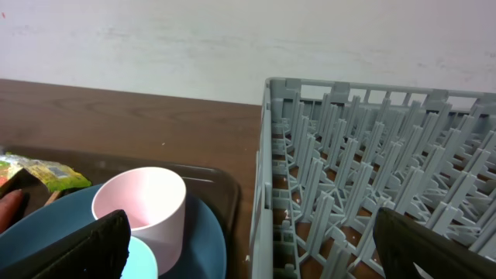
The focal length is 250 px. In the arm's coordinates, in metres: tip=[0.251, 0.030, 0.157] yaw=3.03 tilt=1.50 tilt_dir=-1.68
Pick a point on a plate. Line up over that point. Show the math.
Plate: pixel (63, 217)
Going straight down, the gripper lands: below the image
Error right in the image ≈ -0.182 m
Error up in the image ≈ 0.112 m
Image right, in the arm's axes = (cos(yaw), sin(yaw)) = (cos(3.03), sin(3.03)) = (-0.994, 0.111)
Image up, in the arm's axes = (-sin(yaw), cos(yaw)) = (-0.111, -0.994)
Move = error right × image right + error up × image up = -0.182 × (-0.994, 0.111) + 0.112 × (-0.111, -0.994) = (0.168, -0.132) m
New position = tip + move = (0.251, 0.030) + (0.168, -0.132) = (0.419, -0.102) m
Length of the move = √(0.168² + (-0.132)²) = 0.214 m
Lined up already (within 0.02 m)? 0.214 ≥ 0.02, so no
